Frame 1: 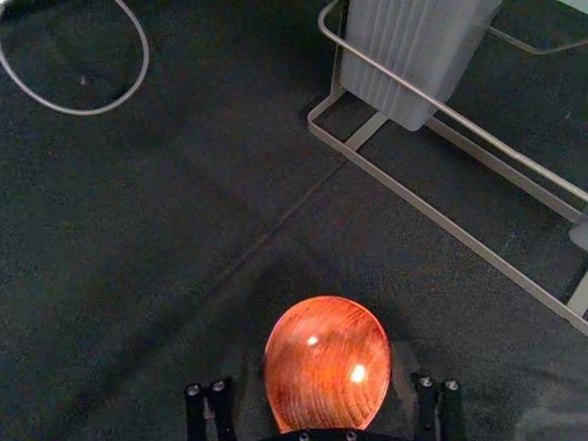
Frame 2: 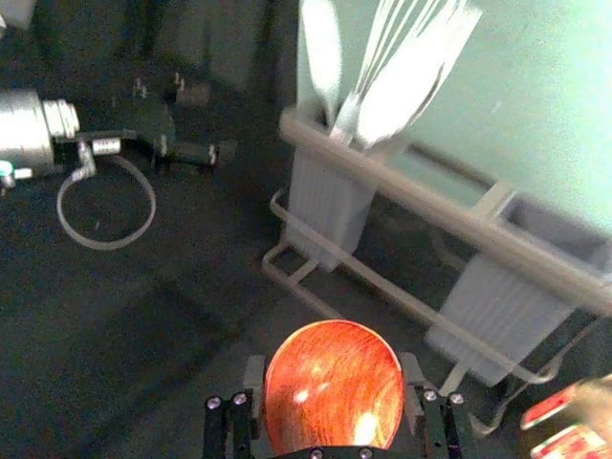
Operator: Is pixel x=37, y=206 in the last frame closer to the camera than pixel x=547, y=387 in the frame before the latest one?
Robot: no
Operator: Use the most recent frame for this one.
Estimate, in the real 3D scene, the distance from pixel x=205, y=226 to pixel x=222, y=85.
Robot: 38.0 cm
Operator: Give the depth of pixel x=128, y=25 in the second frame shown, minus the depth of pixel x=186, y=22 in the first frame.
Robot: 39.9 cm
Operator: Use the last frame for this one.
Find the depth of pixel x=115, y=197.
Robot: 42.1 cm
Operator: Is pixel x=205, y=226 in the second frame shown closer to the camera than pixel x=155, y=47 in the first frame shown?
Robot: no
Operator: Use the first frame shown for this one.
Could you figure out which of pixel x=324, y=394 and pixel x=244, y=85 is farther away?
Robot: pixel x=244, y=85
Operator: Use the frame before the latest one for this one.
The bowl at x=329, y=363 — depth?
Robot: 17.1 cm
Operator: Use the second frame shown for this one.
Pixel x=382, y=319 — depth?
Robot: 35.2 cm
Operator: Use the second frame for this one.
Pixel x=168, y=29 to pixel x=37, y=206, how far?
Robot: 54.0 cm
